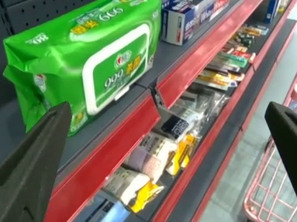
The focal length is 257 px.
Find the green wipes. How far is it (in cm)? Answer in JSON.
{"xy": [89, 54], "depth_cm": 24.7}
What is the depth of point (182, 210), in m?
1.077
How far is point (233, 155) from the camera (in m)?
1.413
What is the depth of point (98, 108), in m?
0.295
